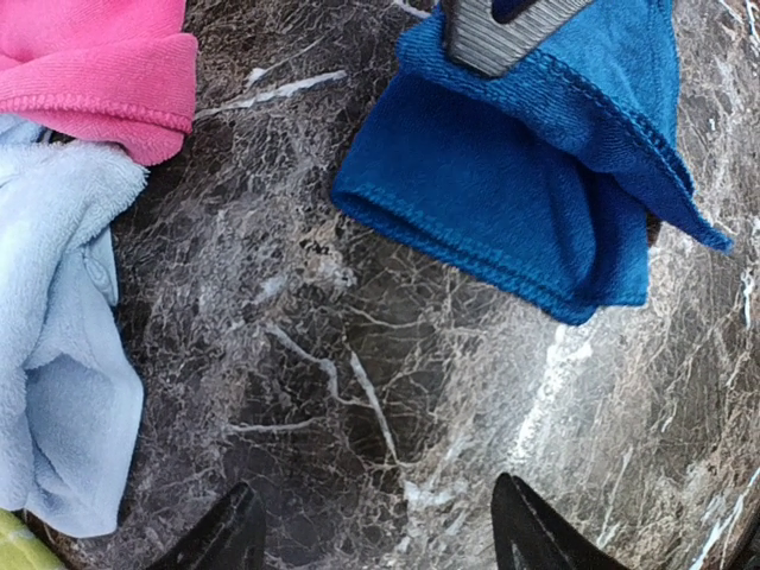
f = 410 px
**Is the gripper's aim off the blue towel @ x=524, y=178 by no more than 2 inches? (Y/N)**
N

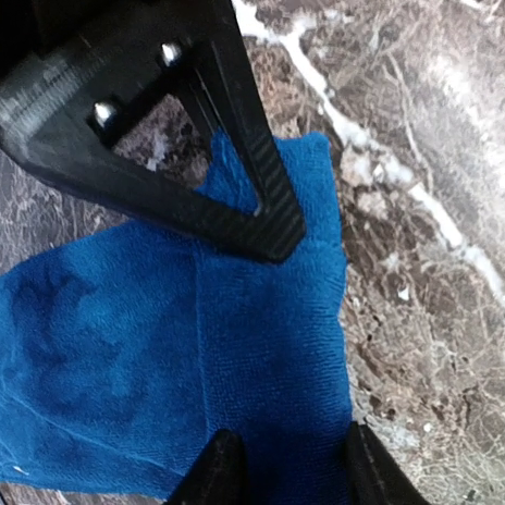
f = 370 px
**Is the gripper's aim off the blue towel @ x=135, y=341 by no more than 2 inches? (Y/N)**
N

